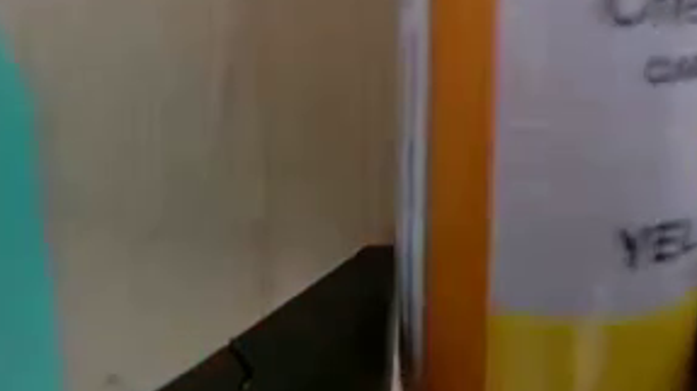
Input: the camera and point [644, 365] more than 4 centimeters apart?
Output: Yep
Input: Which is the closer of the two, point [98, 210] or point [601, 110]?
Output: Point [601, 110]
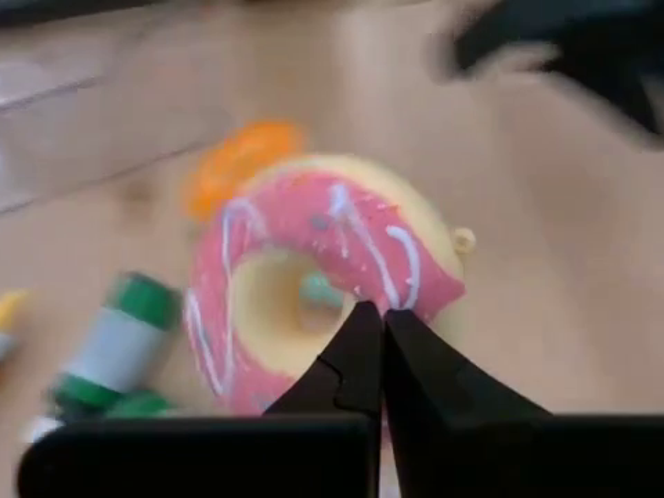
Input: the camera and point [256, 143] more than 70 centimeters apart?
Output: Nope
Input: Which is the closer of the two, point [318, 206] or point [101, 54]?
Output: Point [318, 206]
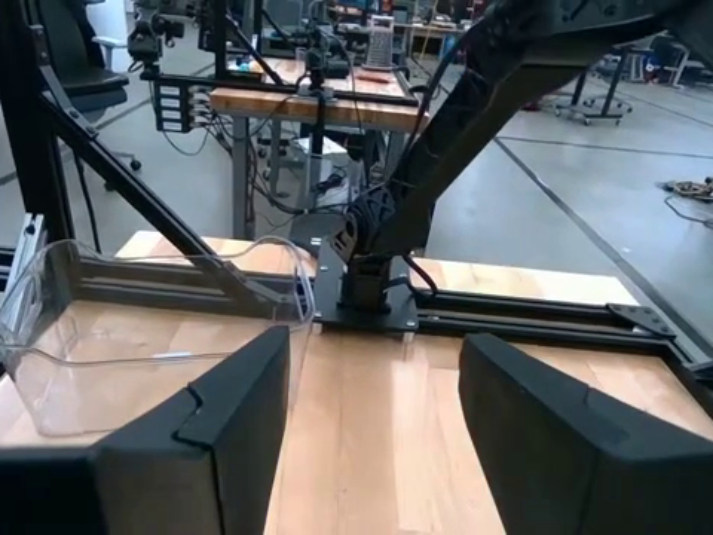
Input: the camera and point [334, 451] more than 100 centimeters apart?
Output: Nope
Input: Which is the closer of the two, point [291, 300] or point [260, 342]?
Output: Point [260, 342]
